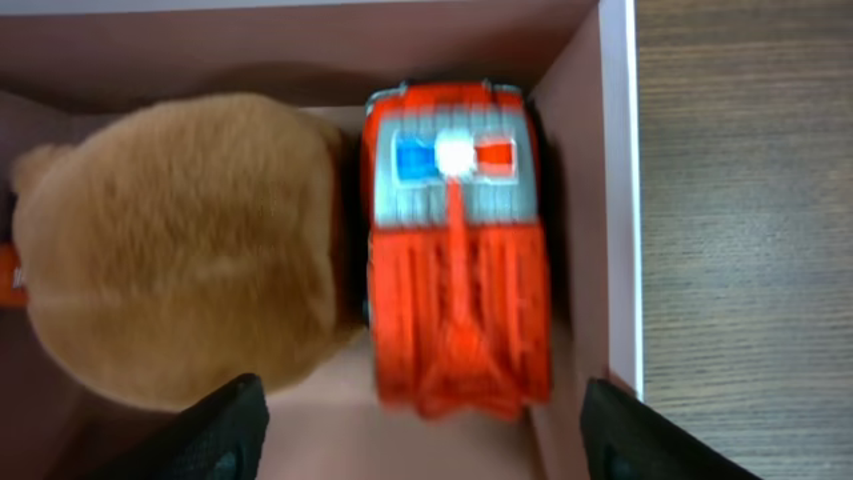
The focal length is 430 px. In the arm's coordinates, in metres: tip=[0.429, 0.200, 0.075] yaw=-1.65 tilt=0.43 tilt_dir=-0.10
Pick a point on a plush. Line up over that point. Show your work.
Plush: at (175, 247)
Going straight down, the gripper lands at: (421, 376)
Error right in the picture ≈ -0.059 m
Error up in the picture ≈ 0.032 m
Picture right, in the arm's axes = (cos(yaw), sin(yaw)) = (cos(-1.65), sin(-1.65)) = (-0.079, -0.997)
Picture up, in the arm's axes = (-sin(yaw), cos(yaw)) = (0.997, -0.079)
Move = error right × picture right + error up × picture up = -0.059 × (-0.079, -0.997) + 0.032 × (0.997, -0.079) = (0.037, 0.056) m
Target = tip + move = (0.429, 0.200) + (0.037, 0.056) = (0.466, 0.256) m
Length of the move = √(0.037² + 0.056²) = 0.067 m
Lined up before the move (within 0.02 m)? 0.067 ≥ 0.02, so no
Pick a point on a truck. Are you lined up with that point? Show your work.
Truck: at (453, 254)
Going straight down, the gripper lands at: (421, 376)
Error right in the picture ≈ 0.008 m
Error up in the picture ≈ 0.032 m
Picture right, in the arm's axes = (cos(yaw), sin(yaw)) = (cos(-1.65), sin(-1.65)) = (-0.079, -0.997)
Picture up, in the arm's axes = (-sin(yaw), cos(yaw)) = (0.997, -0.079)
Move = error right × picture right + error up × picture up = 0.008 × (-0.079, -0.997) + 0.032 × (0.997, -0.079) = (0.031, -0.011) m
Target = tip + move = (0.429, 0.200) + (0.031, -0.011) = (0.460, 0.189) m
Length of the move = √(0.031² + (-0.011)²) = 0.033 m
Lined up (within 0.02 m)? 0.033 ≥ 0.02, so no
